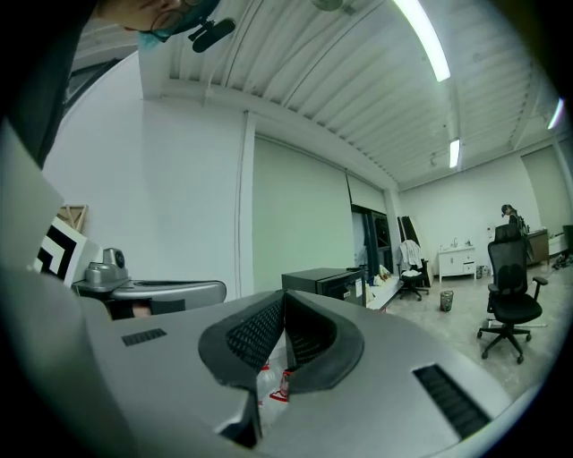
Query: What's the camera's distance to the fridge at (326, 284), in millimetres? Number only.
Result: 626
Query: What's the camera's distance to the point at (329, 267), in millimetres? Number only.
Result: 1742
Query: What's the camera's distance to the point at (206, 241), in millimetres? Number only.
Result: 911
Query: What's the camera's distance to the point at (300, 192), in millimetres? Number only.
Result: 1700
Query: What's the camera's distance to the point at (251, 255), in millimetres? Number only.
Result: 1037
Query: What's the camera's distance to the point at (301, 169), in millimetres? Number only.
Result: 1793
